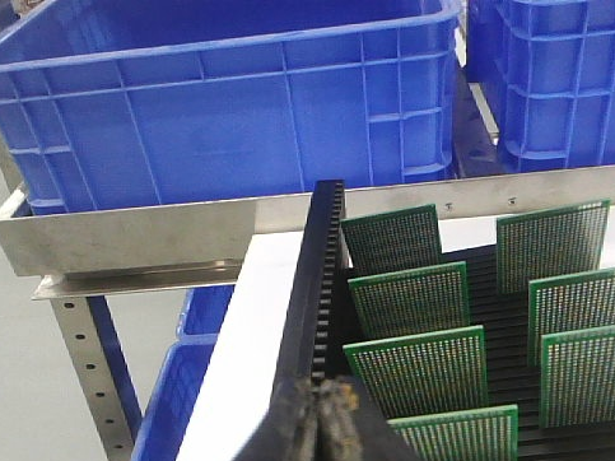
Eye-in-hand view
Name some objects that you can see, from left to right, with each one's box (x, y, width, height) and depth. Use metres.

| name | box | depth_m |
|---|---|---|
| green circuit board | [341, 205, 101, 71] | 0.402 |
| green circuit board | [344, 326, 145, 93] | 0.292 |
| green circuit board | [349, 262, 121, 77] | 0.338 |
| green circuit board | [497, 200, 113, 94] | 0.369 |

